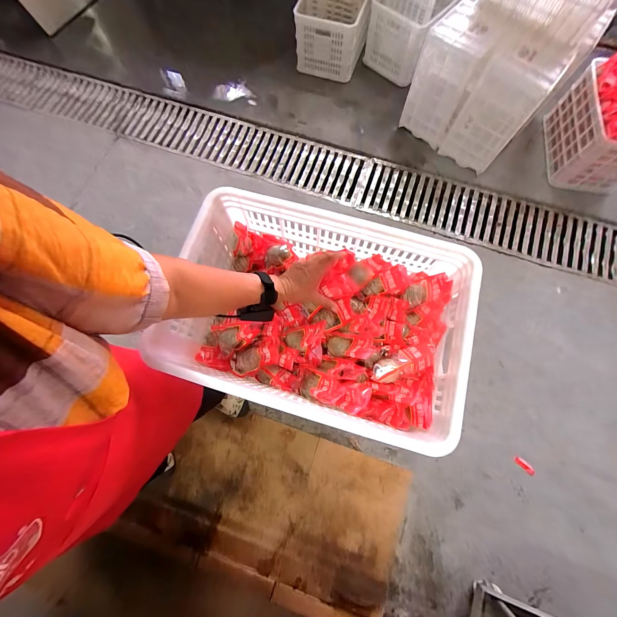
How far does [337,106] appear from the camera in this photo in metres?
1.59

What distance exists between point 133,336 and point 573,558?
167.2 centimetres

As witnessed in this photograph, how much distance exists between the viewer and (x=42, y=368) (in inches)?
7.76

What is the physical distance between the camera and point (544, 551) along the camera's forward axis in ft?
3.50

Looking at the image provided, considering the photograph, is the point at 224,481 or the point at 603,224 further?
the point at 603,224

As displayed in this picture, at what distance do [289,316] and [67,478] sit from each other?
45.4 cm

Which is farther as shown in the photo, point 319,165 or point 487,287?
point 319,165

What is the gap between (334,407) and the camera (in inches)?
19.65

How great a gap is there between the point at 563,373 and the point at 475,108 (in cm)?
129.2

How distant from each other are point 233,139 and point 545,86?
145.3 centimetres

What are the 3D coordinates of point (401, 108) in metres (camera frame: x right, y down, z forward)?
(0.510, -1.096, 1.491)

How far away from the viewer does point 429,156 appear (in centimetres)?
147.1

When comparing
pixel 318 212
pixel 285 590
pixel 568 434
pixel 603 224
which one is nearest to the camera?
pixel 318 212

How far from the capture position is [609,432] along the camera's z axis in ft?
3.92

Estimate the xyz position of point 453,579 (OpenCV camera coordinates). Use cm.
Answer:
(55.4, 103.4, 104.0)

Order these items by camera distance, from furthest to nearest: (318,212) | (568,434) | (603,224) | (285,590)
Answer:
1. (603,224)
2. (568,434)
3. (285,590)
4. (318,212)

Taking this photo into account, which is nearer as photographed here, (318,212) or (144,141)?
(318,212)

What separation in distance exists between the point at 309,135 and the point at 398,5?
78.4 cm

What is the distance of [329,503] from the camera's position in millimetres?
1073

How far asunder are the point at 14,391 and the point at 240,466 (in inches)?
43.89

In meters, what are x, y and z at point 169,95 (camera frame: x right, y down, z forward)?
(-0.874, -1.337, 1.707)

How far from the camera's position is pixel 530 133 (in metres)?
1.52

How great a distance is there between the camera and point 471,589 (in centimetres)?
101.7
